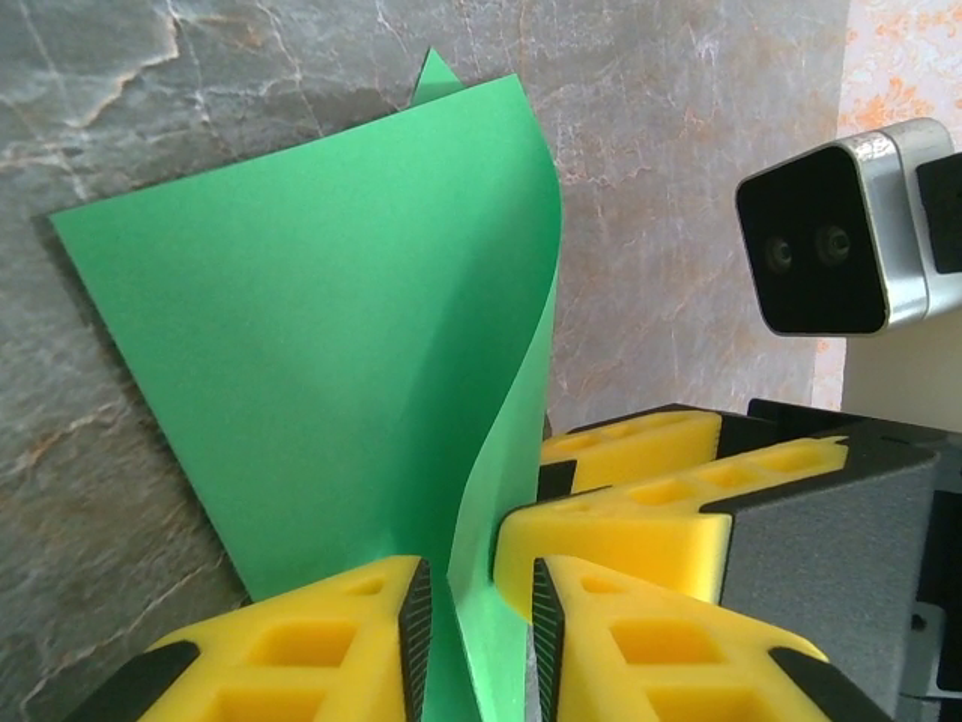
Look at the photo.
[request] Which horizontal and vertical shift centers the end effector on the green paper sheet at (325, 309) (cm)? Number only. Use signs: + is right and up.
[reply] -2.4, 3.9
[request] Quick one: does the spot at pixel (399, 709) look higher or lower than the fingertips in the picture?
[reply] lower
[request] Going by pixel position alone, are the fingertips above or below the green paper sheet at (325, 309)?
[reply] below
